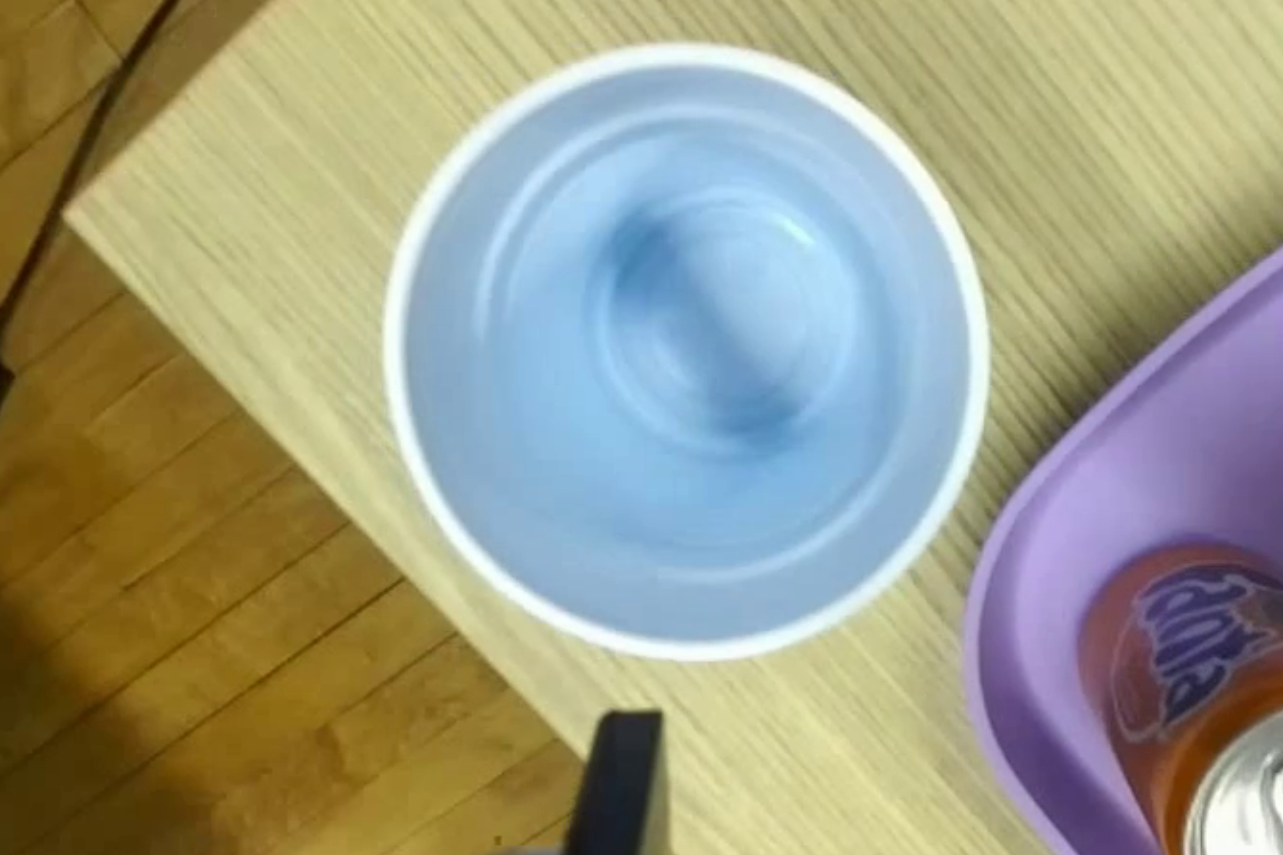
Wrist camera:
**Question:** Quick one: depth of the blue cup at (695, 346)?
**Answer:** 328 mm

**Question:** Looking at the blue cup at (695, 346), how wide is it?
**Answer:** 92 mm

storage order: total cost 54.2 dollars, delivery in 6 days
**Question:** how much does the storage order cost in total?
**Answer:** 54.2 dollars

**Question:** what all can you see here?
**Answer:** a round container with a white rim, a purple tray or bin, an orange soda can, a wooden table, a wood floor and a dark gripper tip.

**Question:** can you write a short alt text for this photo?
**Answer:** a top-down view of a round container with a pale blue inside, near the corner of a wooden table.

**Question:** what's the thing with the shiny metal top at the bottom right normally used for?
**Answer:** holding a fizzy drink

